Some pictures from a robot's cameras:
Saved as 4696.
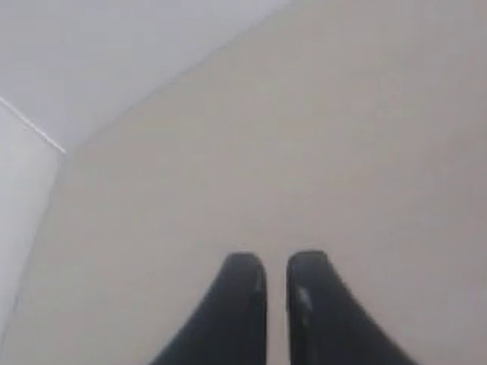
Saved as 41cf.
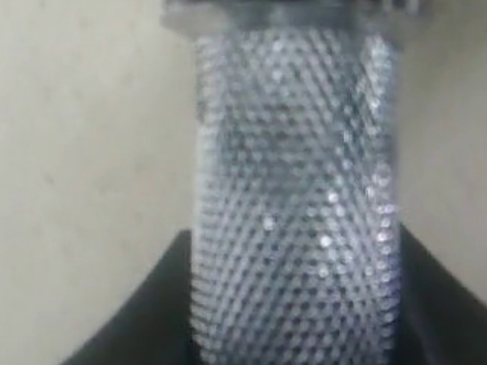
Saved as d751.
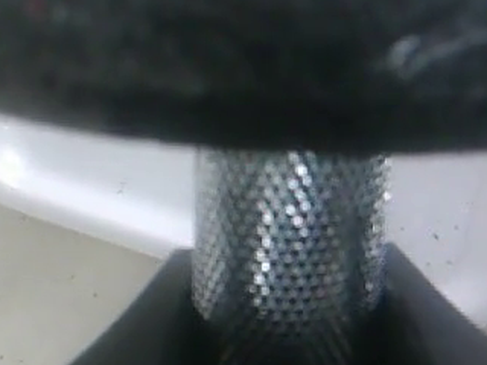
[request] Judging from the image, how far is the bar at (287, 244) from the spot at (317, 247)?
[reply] 4 mm
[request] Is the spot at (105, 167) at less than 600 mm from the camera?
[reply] yes
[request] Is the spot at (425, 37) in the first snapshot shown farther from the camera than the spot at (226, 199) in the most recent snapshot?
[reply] yes
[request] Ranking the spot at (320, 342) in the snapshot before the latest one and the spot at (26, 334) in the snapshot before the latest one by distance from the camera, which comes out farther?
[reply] the spot at (26, 334) in the snapshot before the latest one
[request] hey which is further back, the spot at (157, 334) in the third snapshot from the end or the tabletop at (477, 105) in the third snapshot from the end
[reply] the spot at (157, 334) in the third snapshot from the end
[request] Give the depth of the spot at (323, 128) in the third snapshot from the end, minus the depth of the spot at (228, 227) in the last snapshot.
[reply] 405 mm
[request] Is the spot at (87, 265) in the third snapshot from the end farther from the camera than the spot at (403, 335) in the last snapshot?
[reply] yes
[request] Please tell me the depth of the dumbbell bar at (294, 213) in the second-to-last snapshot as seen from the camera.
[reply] 86 mm
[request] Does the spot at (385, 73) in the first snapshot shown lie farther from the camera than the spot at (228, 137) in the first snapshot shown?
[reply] no
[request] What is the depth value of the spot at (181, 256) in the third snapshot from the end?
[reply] 511 mm
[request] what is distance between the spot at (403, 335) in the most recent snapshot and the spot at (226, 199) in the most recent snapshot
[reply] 27 mm
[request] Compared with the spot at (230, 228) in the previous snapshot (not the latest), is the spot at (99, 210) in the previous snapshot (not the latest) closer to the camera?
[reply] no
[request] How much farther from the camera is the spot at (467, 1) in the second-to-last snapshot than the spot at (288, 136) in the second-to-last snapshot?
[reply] 37 mm
